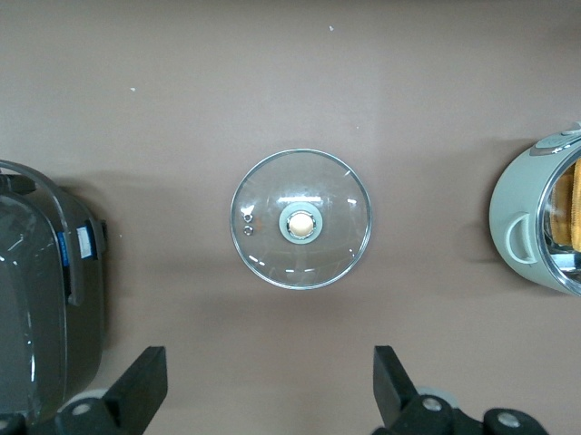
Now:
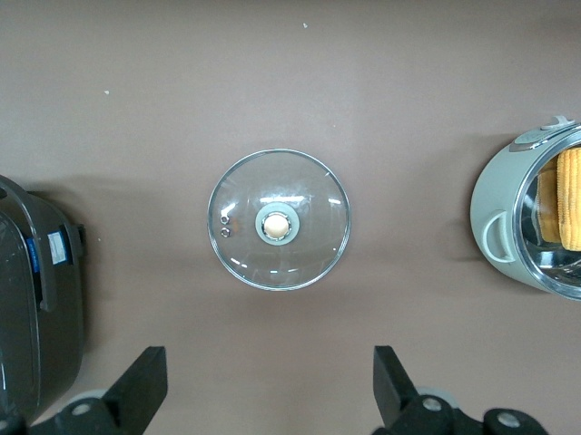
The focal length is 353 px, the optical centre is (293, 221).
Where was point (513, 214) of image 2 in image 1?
[536, 216]
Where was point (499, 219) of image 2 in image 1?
[522, 221]
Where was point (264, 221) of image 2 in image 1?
[289, 220]
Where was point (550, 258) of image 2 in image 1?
[571, 260]
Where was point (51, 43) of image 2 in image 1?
[79, 39]
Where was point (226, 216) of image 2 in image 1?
[249, 214]
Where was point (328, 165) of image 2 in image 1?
[350, 166]
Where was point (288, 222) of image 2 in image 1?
[312, 221]
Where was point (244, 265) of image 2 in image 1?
[262, 263]
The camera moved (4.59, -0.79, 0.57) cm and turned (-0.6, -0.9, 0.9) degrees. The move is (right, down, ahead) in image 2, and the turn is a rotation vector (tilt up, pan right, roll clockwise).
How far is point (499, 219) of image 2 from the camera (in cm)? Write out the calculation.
Same point in image 1: (522, 221)
Lens distortion: small
Without the rotation = (522, 221) rotated by (0.6, 0.9, -0.9) degrees = (530, 214)
Disparity in x = 530 − 499 = 31 px
Pixels from centre = 530 − 293 = 237 px
Depth = (focal length × move right − pixels from centre × move ahead) ÷ disparity = (353 × 4.59 − 237 × 0.57) ÷ 31 = (1620.27 − 135.09) ÷ 31 = 1485.18 ÷ 31 = 47.9 cm
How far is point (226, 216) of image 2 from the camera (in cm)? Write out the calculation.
Same point in image 1: (249, 214)
Lens distortion: small
Without the rotation = (249, 214) rotated by (0.6, 0.9, -0.9) degrees = (254, 211)
Disparity in x = 254 − 226 = 28 px
Pixels from centre = 254 − 293 = -39 px
Depth = (focal length × move right − pixels from centre × move ahead) ÷ disparity = (353 × 4.59 − (-39) × 0.57) ÷ 28 = (1620.27 − (-22.23)) ÷ 28 = 1642.5 ÷ 28 = 58.7 cm
